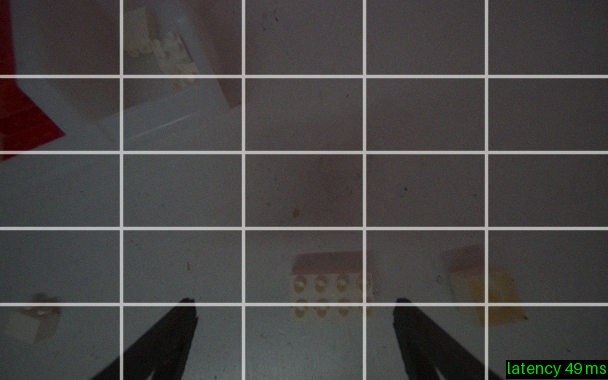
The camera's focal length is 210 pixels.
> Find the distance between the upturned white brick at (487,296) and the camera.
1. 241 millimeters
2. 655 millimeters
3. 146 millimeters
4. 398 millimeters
3
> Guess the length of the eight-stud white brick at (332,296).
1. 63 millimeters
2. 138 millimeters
1
